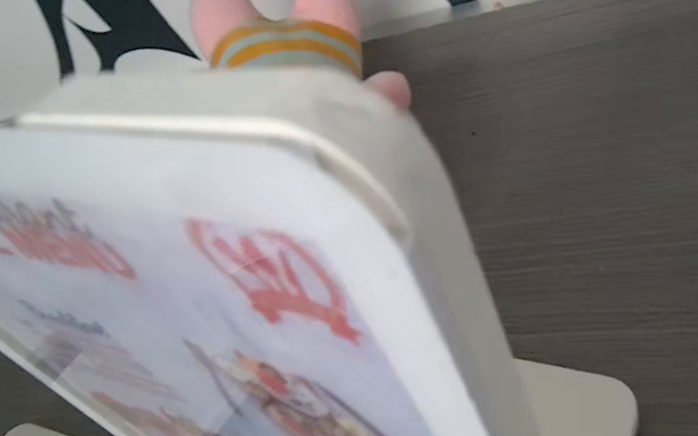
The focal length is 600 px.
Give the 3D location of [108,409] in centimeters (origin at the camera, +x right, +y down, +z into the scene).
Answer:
(-6.9, 5.4, 19.0)

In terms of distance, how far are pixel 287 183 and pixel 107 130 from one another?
0.086 feet

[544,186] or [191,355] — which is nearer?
[191,355]

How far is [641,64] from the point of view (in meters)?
0.303

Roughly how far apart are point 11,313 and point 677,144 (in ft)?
0.861

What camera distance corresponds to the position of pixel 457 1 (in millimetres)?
430

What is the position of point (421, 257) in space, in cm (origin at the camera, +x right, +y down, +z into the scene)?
(0.8, 0.4, 6.6)

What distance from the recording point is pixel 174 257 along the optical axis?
0.307 feet

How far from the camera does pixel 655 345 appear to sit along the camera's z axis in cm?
22.4

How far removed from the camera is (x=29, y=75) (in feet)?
2.090

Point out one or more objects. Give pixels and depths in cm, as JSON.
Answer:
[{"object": "SPECIAL MENU holder", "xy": [241, 323], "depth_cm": 9.6}]

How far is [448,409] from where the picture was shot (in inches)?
3.17

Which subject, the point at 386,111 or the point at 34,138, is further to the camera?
the point at 34,138

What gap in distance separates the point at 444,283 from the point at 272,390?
0.176 feet

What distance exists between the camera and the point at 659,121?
0.280 meters

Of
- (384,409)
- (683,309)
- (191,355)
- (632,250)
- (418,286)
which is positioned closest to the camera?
(418,286)

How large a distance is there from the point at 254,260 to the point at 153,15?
49.0 cm

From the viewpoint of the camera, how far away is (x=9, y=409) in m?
0.441
